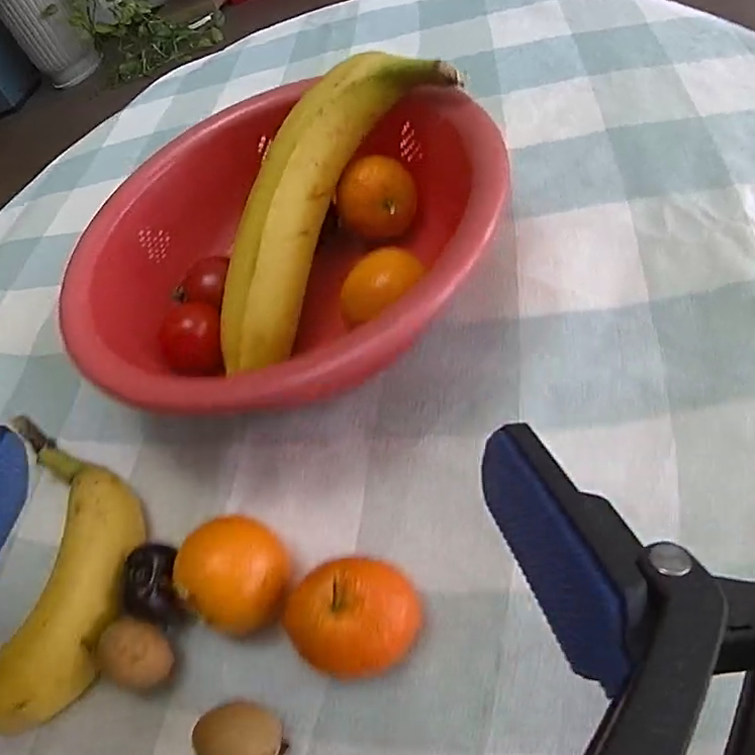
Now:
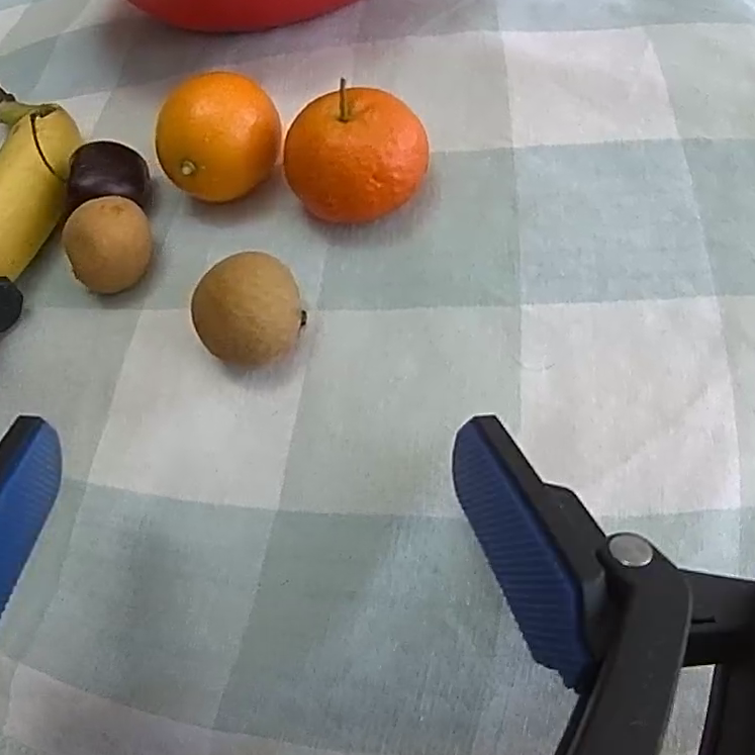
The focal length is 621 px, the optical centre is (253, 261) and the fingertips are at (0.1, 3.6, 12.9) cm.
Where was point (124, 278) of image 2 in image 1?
[150, 689]
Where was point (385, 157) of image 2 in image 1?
[375, 634]
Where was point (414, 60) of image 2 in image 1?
[427, 472]
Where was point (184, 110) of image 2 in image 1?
[200, 560]
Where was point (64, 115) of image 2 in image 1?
[100, 475]
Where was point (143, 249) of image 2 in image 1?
[163, 670]
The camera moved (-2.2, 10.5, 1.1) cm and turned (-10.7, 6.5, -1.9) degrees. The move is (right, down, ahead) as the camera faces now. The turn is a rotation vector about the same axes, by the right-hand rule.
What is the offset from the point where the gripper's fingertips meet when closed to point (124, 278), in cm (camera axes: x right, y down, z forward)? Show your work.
Match in image 1: (150, 689)
Lens distortion: too large to triangulate
Estimated depth ≈ 18.1 cm
Right of the camera = (x − centre x) × depth / focal length = (124 − 253) × 18.1 / 621 = -3.8 cm
Down from the camera = (y − centre y) × depth / focal length = (278 − 261) × 18.1 / 621 = 0.5 cm
Offset = (right, down, depth) − fingertips = (-3.8, 0.5, 18.1) − (0.1, 3.6, 12.9) = (-3.9, -3.1, 5.2) cm
Between the fingers? no
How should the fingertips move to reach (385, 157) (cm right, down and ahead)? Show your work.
Match in image 1: (375, 634)
Lens distortion: too large to triangulate
Estimated depth ≈ 15.6 cm
Right of the camera = (x − centre x) × depth / focal length = (385 − 253) × 15.6 / 621 = 3.3 cm
Down from the camera = (y − centre y) × depth / focal length = (157 − 261) × 15.6 / 621 = -2.6 cm
Offset = (right, down, depth) − fingertips = (3.3, -2.6, 15.6) − (0.1, 3.6, 12.9) = (3.2, -6.2, 2.7) cm
Between the fingers? no
